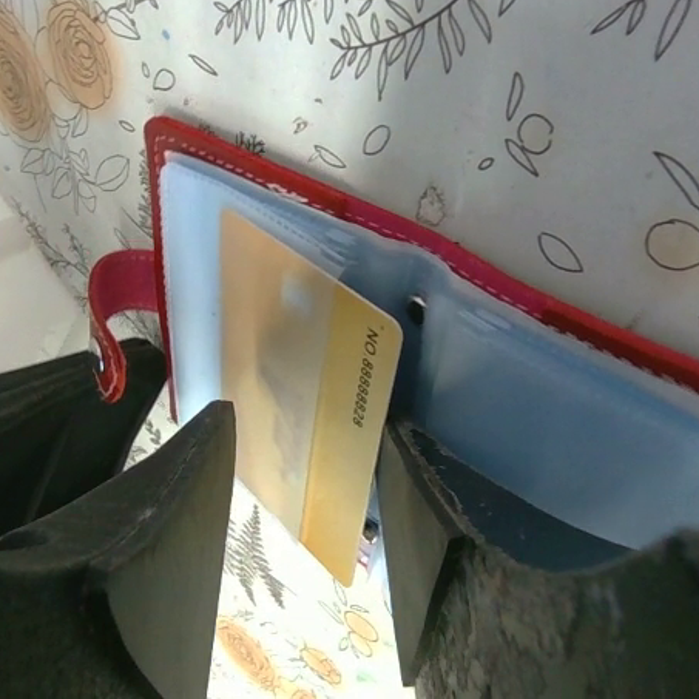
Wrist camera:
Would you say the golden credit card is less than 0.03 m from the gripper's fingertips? Yes.
